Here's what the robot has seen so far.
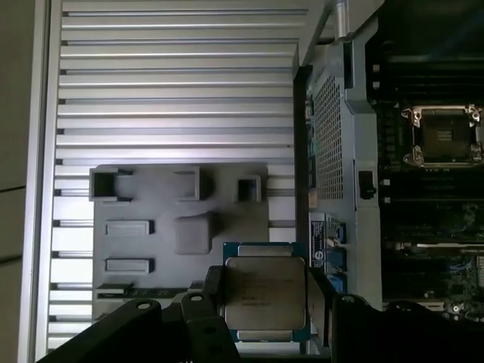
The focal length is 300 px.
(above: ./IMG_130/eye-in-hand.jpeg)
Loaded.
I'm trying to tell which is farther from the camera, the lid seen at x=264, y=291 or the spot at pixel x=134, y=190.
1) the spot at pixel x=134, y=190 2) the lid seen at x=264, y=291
1) the spot at pixel x=134, y=190
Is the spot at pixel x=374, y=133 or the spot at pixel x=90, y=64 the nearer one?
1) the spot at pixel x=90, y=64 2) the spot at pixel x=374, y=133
2) the spot at pixel x=374, y=133
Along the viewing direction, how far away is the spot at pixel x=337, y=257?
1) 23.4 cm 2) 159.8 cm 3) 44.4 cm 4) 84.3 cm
1) 23.4 cm
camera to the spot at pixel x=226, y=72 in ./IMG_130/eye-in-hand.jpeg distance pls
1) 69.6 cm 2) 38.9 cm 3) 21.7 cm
2) 38.9 cm
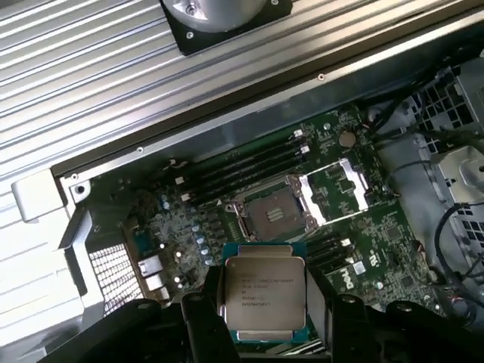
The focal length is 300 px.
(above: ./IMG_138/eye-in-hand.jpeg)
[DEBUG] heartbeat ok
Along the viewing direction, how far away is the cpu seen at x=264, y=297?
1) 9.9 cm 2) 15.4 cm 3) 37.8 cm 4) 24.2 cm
2) 15.4 cm
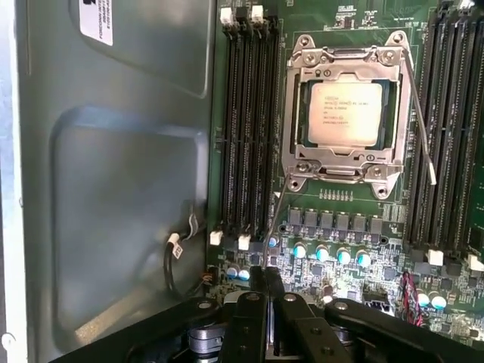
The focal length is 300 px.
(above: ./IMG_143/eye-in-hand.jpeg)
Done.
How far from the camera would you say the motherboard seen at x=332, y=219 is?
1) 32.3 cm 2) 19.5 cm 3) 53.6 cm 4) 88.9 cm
2) 19.5 cm
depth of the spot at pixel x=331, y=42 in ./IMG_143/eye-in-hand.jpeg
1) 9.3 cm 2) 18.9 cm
2) 18.9 cm
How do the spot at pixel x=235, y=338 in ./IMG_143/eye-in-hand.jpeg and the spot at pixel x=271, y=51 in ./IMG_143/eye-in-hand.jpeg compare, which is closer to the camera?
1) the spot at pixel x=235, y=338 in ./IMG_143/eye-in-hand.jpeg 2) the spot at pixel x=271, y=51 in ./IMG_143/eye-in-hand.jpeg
1) the spot at pixel x=235, y=338 in ./IMG_143/eye-in-hand.jpeg
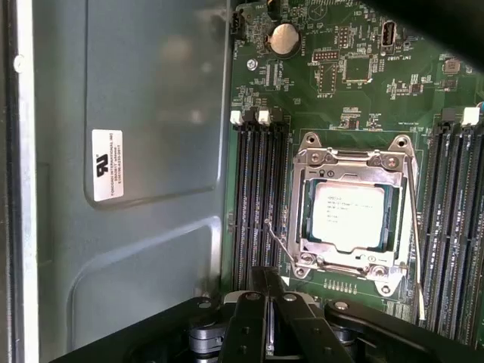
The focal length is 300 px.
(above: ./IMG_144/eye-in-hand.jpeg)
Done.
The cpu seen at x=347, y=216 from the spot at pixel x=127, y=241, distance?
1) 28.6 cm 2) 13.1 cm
2) 13.1 cm
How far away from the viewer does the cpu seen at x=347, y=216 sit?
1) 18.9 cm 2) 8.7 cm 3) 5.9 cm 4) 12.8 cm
1) 18.9 cm
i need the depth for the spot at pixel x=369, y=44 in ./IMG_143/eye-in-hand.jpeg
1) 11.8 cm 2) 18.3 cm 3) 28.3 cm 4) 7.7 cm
2) 18.3 cm
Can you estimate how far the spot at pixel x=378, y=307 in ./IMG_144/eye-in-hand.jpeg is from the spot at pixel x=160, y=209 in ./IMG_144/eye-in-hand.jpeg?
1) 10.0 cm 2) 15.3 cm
2) 15.3 cm
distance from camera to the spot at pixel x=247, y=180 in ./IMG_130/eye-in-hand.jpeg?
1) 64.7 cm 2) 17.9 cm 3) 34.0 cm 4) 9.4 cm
3) 34.0 cm
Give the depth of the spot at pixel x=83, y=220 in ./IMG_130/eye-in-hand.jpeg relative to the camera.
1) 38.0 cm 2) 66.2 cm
1) 38.0 cm
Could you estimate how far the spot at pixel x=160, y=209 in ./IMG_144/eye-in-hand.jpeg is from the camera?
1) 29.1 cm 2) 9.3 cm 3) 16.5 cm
3) 16.5 cm
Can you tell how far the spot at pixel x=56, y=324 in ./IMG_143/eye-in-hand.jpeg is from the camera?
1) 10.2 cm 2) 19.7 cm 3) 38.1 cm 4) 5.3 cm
1) 10.2 cm
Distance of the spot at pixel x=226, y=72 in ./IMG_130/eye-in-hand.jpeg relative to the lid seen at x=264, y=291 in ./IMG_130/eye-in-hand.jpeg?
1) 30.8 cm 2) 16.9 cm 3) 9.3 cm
1) 30.8 cm
